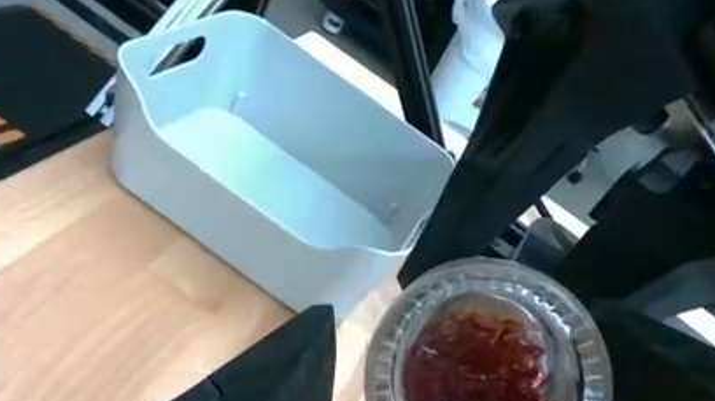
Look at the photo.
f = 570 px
> Which is the closer of the two, the point at (x=360, y=232) or the point at (x=405, y=365)?
[a] the point at (x=360, y=232) [b] the point at (x=405, y=365)
[b] the point at (x=405, y=365)
> How far does the point at (x=260, y=112) lie from the point of view of this shot?
[a] 29.8 in [b] 52.1 in [c] 17.1 in
[c] 17.1 in
> Report the depth value at the point at (x=353, y=0).
[a] 102.9 in [b] 56.3 in
[a] 102.9 in
> If I'm looking through this camera, how far away is the point at (x=363, y=277)?
[a] 6.4 in [b] 12.0 in
[b] 12.0 in
> Under 2 in from the camera, the point at (x=537, y=168)?
[a] No [b] Yes
[a] No
> Need depth of the point at (x=4, y=279) from the camera.
[a] 6.2 in [b] 3.5 in [c] 11.0 in [d] 19.6 in
[c] 11.0 in
